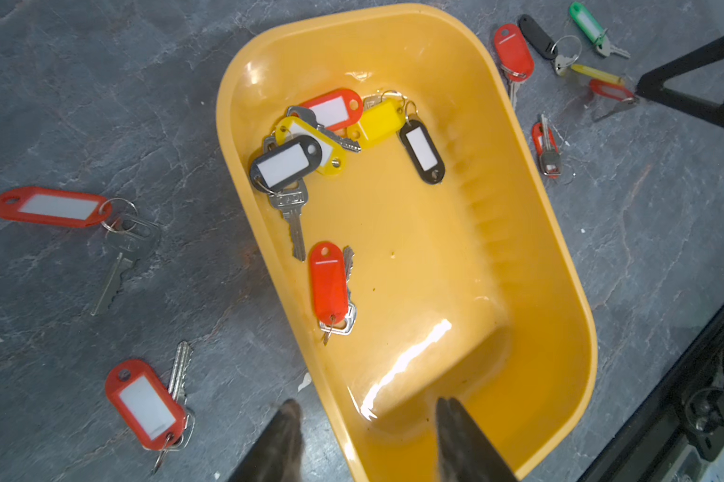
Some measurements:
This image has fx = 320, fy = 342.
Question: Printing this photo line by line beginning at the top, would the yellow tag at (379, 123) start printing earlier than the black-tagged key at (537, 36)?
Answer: no

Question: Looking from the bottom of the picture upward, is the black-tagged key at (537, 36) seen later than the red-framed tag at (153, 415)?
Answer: yes

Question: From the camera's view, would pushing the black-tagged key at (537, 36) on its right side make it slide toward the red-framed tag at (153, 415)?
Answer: yes

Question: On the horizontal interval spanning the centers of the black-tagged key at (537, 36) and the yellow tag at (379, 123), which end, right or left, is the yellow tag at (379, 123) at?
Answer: left

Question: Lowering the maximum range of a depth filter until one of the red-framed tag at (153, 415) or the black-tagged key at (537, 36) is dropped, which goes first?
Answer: the black-tagged key

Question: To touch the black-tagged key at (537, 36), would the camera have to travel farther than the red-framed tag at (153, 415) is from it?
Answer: yes

